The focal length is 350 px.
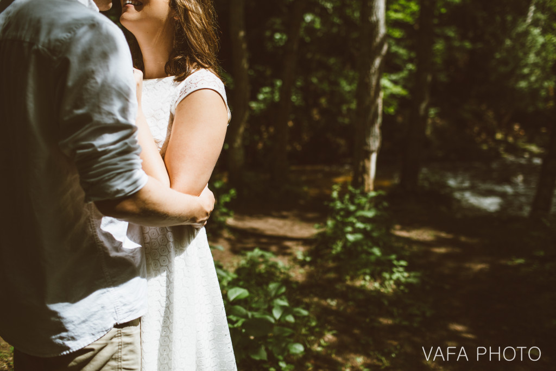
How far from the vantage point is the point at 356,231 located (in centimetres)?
495

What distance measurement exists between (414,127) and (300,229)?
3.86 meters

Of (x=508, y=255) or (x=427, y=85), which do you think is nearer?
(x=508, y=255)

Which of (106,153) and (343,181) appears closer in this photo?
(106,153)

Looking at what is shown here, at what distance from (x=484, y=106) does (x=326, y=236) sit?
1429 cm

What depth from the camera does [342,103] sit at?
39.6 feet

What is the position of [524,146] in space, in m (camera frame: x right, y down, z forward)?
(10.47, -1.66, 14.98)

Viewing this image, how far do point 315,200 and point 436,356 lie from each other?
566 centimetres

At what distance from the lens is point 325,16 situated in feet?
34.8

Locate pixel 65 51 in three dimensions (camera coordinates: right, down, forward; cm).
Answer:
(-43, -27, 72)

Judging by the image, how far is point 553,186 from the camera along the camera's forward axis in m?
6.58

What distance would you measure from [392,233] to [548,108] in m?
12.4

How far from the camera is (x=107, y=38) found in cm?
74

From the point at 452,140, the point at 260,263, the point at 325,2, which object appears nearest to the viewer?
the point at 260,263

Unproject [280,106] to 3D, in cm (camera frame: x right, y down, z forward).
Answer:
(7, -185, 823)

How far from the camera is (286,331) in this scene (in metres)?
2.50

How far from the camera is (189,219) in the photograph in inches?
38.7

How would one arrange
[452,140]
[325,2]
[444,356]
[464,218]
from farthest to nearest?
1. [452,140]
2. [325,2]
3. [464,218]
4. [444,356]

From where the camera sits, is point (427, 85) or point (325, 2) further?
point (325, 2)

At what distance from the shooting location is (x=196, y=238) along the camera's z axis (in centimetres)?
117

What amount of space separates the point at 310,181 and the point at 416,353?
25.5 ft

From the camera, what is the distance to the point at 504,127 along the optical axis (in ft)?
52.4

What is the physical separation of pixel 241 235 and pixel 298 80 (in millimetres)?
7247
